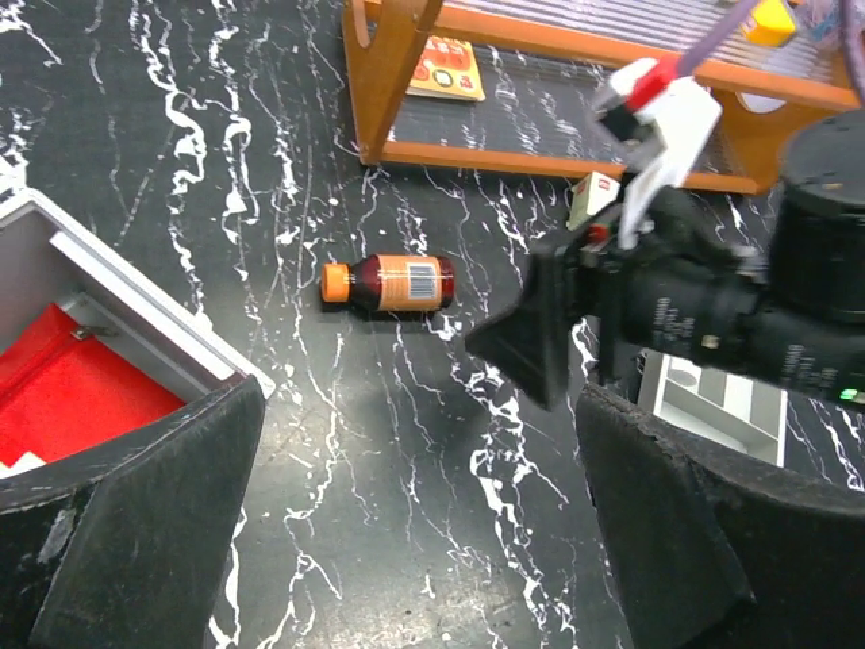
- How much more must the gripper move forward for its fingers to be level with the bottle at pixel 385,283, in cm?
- Still 19.8cm.
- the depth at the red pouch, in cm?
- Maybe 32.2cm.
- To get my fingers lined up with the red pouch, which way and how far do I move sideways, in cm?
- Probably 21.5cm to the left.
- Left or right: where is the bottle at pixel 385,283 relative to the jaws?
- The bottle at pixel 385,283? left.
